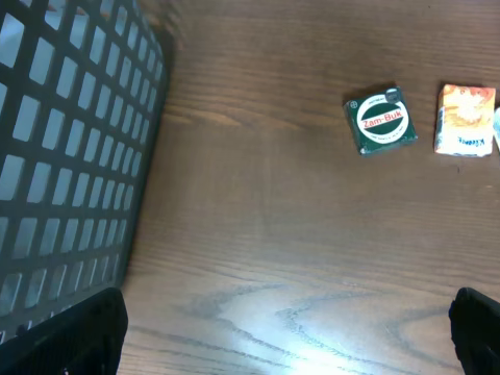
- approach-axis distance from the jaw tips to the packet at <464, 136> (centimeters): 28.0
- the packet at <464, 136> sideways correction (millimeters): right 193
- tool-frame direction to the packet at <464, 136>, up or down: down
